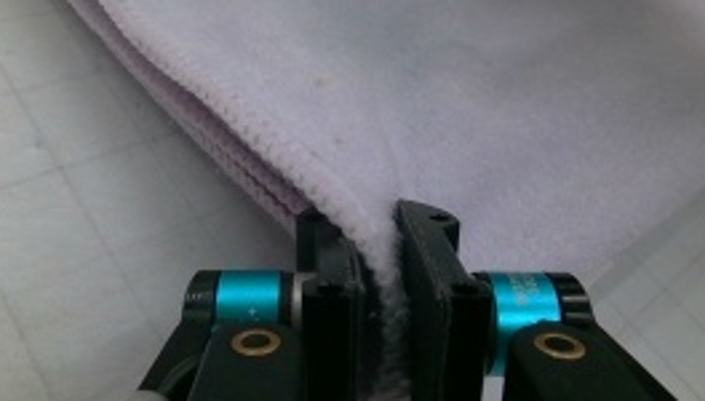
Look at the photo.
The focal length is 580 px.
If I'm looking through this camera, how far away is pixel (x=353, y=354)?
1. 28.8 centimetres
2. 7.6 centimetres
3. 14.8 centimetres
-> 2
I'd like the distance from the camera to pixel (x=9, y=135).
1. 11.9 centimetres
2. 6.4 centimetres
-> 1
Work out how far pixel (x=201, y=255) is from the camera's viewpoint.
1. 11.7 centimetres
2. 17.8 centimetres
-> 1
How much distance separates the camera from pixel (x=65, y=327)?
1. 5.3 centimetres
2. 2.9 centimetres
3. 10.0 centimetres
-> 3
Is pixel (x=375, y=201) in excess of 20 centimetres from the lens?
1. No
2. Yes
-> 1
So which is further, pixel (x=92, y=199) or pixel (x=506, y=49)?
1. pixel (x=92, y=199)
2. pixel (x=506, y=49)
-> 2
